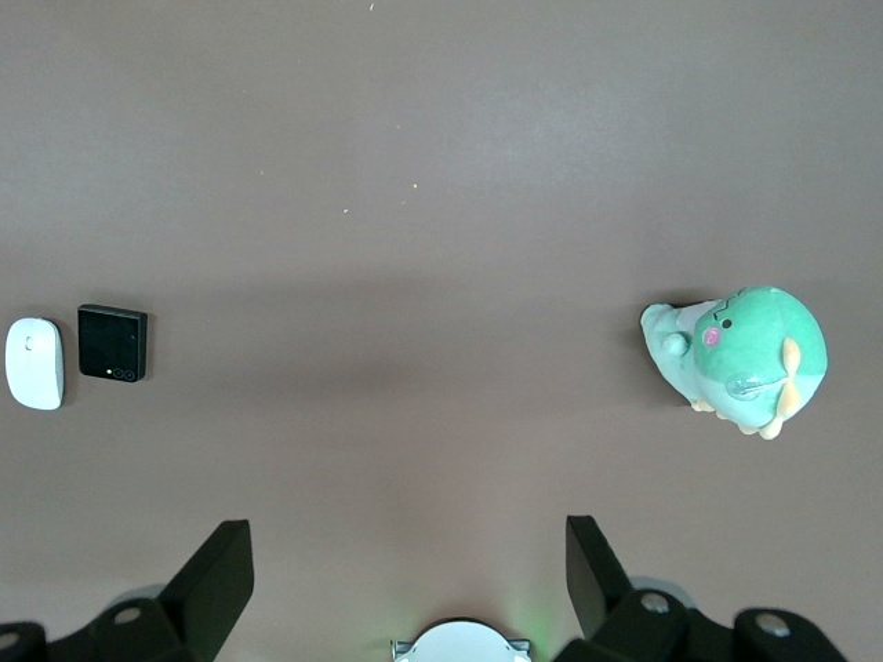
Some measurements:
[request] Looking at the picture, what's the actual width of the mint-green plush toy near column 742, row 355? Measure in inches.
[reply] roughly 6.3 in
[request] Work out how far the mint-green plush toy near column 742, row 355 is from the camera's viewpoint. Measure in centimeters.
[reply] roughly 44.3 cm
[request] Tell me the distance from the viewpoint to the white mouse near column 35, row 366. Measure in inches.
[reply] roughly 24.1 in
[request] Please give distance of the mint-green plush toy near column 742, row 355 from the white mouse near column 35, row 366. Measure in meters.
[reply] roughly 0.744 m
